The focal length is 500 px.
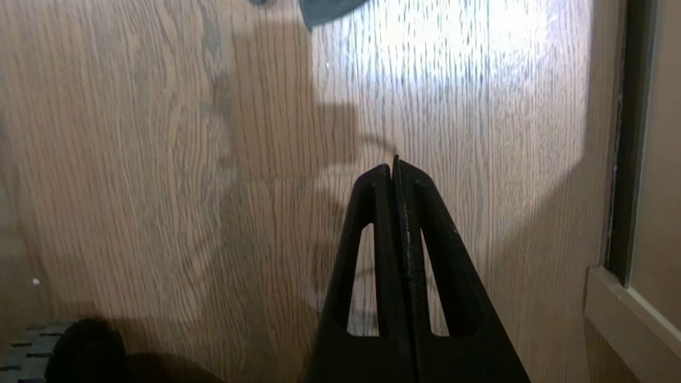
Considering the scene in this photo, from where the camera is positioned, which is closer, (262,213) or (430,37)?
(430,37)

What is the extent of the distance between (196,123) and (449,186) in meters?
0.266

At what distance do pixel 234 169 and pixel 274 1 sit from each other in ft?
0.555

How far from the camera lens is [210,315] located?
1.833 feet

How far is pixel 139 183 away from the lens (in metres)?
0.516

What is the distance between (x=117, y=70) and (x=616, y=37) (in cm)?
48.9

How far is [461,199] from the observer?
1.698 ft

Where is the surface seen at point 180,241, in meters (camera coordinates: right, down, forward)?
(-0.175, 0.053, 0.534)

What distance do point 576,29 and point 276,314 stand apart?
1.412 ft

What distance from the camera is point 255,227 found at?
528mm

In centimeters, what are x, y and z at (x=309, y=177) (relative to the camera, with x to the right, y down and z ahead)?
(-3.5, -1.5, 51.2)

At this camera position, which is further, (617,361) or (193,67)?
(617,361)

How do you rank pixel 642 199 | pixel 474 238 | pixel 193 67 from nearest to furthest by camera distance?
pixel 642 199
pixel 193 67
pixel 474 238

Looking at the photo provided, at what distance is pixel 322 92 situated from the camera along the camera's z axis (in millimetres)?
487

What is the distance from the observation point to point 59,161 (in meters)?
0.512

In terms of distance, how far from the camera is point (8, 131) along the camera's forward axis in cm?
50.4

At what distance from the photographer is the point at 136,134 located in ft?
1.647

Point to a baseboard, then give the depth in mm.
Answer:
(673, 374), 379 mm
